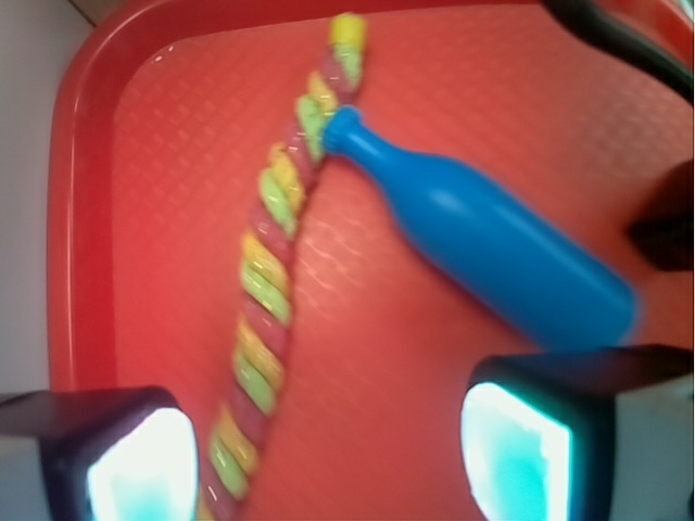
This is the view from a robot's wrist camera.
Question: Depth estimate for the surface at x=479, y=76, please.
(A) 7cm
(B) 4cm
(C) 10cm
(D) 15cm
Answer: D

Question: please estimate depth for the surface at x=615, y=232
(A) 30cm
(B) 6cm
(C) 3cm
(D) 14cm
Answer: D

Question: How much distance separates the camera from the surface at x=417, y=272?
(A) 14cm
(B) 40cm
(C) 24cm
Answer: A

